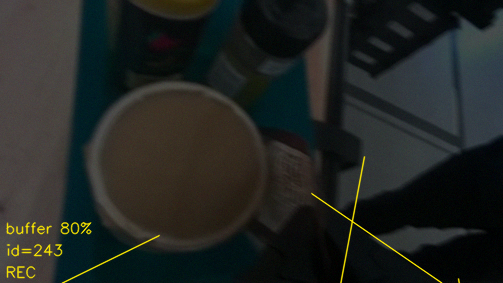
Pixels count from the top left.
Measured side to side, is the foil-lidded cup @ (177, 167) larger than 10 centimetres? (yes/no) no
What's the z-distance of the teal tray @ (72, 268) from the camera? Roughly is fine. Maybe 12 centimetres.
